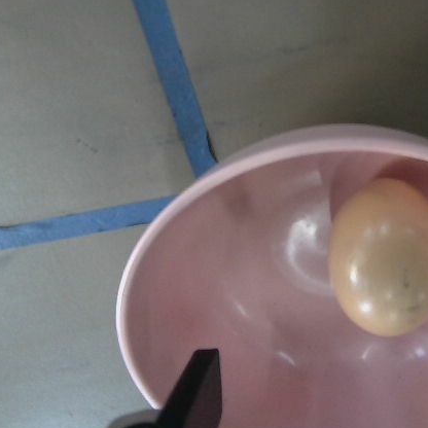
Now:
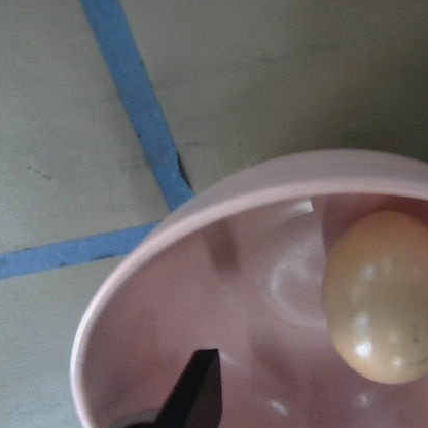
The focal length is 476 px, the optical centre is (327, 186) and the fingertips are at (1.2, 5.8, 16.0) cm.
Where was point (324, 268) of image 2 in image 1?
[330, 234]
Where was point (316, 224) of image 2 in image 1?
[324, 197]
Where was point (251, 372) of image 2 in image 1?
[266, 331]
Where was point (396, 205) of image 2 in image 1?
[394, 173]
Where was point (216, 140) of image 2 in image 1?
[240, 120]
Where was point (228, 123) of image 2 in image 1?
[251, 106]
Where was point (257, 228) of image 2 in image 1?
[273, 199]
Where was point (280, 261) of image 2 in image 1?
[293, 231]
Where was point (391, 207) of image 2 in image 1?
[389, 175]
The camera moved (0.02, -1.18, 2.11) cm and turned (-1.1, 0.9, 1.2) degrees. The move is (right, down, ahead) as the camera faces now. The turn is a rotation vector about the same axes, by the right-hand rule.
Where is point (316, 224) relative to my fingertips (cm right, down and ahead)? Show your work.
Same point in image 1: (324, 197)
Lens distortion: small
Corrected for the turn = (324, 197) rotated by (1.1, -0.9, -1.2) degrees = (317, 188)
Parallax in y = 188 - 224 = -36 px
Pixels from centre = 188 - 186 = 2 px
Depth = (focal length * move down - pixels from centre * move ahead) / parallax = (476 * (-1.18) - 2 * 2.11) / (-36) = (-561.68 - 4.22) / (-36) = -565.9 / (-36) = 15.7 cm
Right of the camera = (x - centre x) * depth / focal length = (316 - 327) * 15.7 / 476 = -0.4 cm
Down from the camera = (y - centre y) * depth / focal length = (224 - 186) * 15.7 / 476 = 1.3 cm
Offset = (right, down, depth) - fingertips = (-0.4, 1.3, 15.7) - (1.2, 5.8, 16.0) = (-1.6, -4.5, -0.3) cm
Between the fingers? no
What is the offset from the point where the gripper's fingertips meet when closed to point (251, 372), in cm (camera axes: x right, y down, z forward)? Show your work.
Same point in image 1: (266, 331)
Lens distortion: small
Corrected for the turn = (266, 331) rotated by (1.1, -0.9, -1.2) degrees = (262, 323)
Parallax in y = 323 - 372 = -49 px
Pixels from centre = 323 - 186 = 137 px
Depth = (focal length * move down - pixels from centre * move ahead) / parallax = (476 * (-1.18) - 137 * 2.11) / (-49) = (-561.68 - 289.07) / (-49) = -850.75 / (-49) = 17.4 cm
Right of the camera = (x - centre x) * depth / focal length = (251 - 327) * 17.4 / 476 = -2.8 cm
Down from the camera = (y - centre y) * depth / focal length = (372 - 186) * 17.4 / 476 = 6.8 cm
Offset = (right, down, depth) - fingertips = (-2.8, 6.8, 17.4) - (1.2, 5.8, 16.0) = (-4.0, 1.0, 1.4) cm
Between the fingers? maybe
